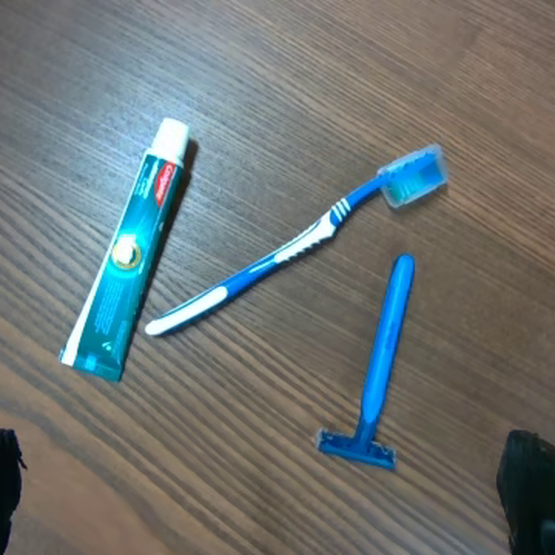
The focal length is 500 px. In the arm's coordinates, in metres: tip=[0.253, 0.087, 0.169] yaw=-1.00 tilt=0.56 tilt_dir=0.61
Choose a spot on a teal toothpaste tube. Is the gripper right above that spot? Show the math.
Teal toothpaste tube: pixel (128, 253)
Spot straight below the gripper: (267, 373)
Gap right in the picture ≈ -0.075 m
Gap up in the picture ≈ 0.063 m
Picture right, in the arm's axes = (cos(yaw), sin(yaw)) = (cos(-1.00), sin(-1.00)) = (0.540, -0.841)
Picture up, in the arm's axes = (-sin(yaw), cos(yaw)) = (0.841, 0.540)
Move = gap right * picture right + gap up * picture up = -0.075 * (0.540, -0.841) + 0.063 * (0.841, 0.540) = (0.012, 0.097) m
New position = tip + move = (0.253, 0.087) + (0.012, 0.097) = (0.265, 0.184) m
Length of the move = sqrt(0.012^2 + 0.097^2) = 0.098 m
Lined up (within 0.02 m)? 0.098 >= 0.02, so no
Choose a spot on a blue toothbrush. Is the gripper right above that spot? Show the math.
Blue toothbrush: pixel (293, 245)
Spot straight below the gripper: (267, 373)
Gap right in the picture ≈ 0.014 m
Gap up in the picture ≈ 0.070 m
Picture right, in the arm's axes = (cos(yaw), sin(yaw)) = (cos(-1.00), sin(-1.00)) = (0.540, -0.841)
Picture up, in the arm's axes = (-sin(yaw), cos(yaw)) = (0.841, 0.540)
Move = gap right * picture right + gap up * picture up = 0.014 * (0.540, -0.841) + 0.070 * (0.841, 0.540) = (0.066, 0.026) m
New position = tip + move = (0.253, 0.087) + (0.066, 0.026) = (0.319, 0.113) m
Length of the move = sqrt(0.066^2 + 0.026^2) = 0.071 m
Lined up (within 0.02 m)? 0.071 >= 0.02, so no
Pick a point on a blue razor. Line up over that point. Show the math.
Blue razor: pixel (383, 363)
Spot straight below the gripper: (267, 373)
Gap right in the picture ≈ 0.061 m
Gap up in the picture ≈ 0.007 m
Picture right, in the arm's axes = (cos(yaw), sin(yaw)) = (cos(-1.00), sin(-1.00)) = (0.540, -0.841)
Picture up, in the arm's axes = (-sin(yaw), cos(yaw)) = (0.841, 0.540)
Move = gap right * picture right + gap up * picture up = 0.061 * (0.540, -0.841) + 0.007 * (0.841, 0.540) = (0.039, -0.048) m
New position = tip + move = (0.253, 0.087) + (0.039, -0.048) = (0.292, 0.039) m
Length of the move = sqrt(0.039^2 + (-0.048)^2) = 0.062 m
Lined up already (within 0.02 m)? 0.062 >= 0.02, so no
